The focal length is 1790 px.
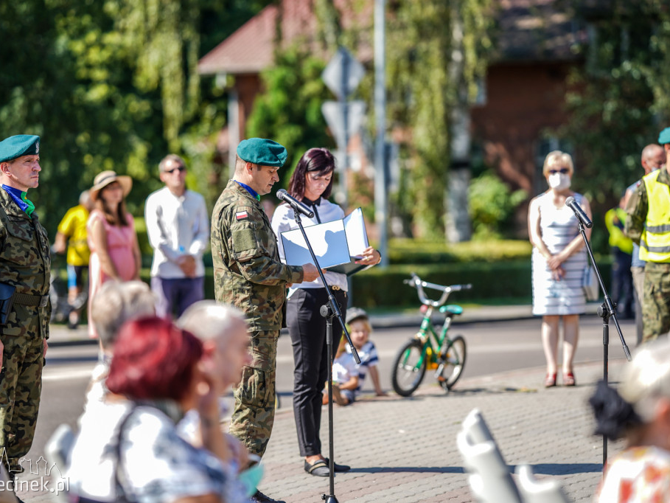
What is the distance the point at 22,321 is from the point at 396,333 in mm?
17728

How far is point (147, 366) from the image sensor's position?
5.10 meters

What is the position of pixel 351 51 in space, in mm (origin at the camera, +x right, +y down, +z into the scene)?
(372, -4591, 41003)

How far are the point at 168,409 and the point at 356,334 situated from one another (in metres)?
11.2

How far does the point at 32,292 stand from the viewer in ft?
32.5

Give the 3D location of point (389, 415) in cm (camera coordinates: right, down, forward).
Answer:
(46, 139, 1518)

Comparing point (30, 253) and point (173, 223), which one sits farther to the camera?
point (173, 223)

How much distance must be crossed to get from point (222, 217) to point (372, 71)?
32.5 metres

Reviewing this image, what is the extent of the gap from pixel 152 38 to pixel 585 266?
84.4 ft

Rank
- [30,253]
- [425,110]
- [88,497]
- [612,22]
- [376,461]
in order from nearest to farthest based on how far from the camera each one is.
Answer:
[88,497] → [30,253] → [376,461] → [425,110] → [612,22]

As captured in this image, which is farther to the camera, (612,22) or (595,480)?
(612,22)

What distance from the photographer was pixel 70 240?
84.1 ft

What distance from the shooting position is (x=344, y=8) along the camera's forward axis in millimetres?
41908

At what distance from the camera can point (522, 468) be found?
572 cm

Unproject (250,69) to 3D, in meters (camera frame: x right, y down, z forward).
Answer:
(-3.09, -6.68, 65.73)

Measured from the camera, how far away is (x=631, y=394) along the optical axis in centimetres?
510

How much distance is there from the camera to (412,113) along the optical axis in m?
41.3

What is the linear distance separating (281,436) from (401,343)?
434 inches

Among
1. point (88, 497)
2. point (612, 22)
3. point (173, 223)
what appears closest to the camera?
point (88, 497)

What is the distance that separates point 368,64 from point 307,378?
33599 millimetres

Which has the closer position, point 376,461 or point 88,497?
point 88,497

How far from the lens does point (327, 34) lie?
135 feet

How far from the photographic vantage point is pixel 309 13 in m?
46.2
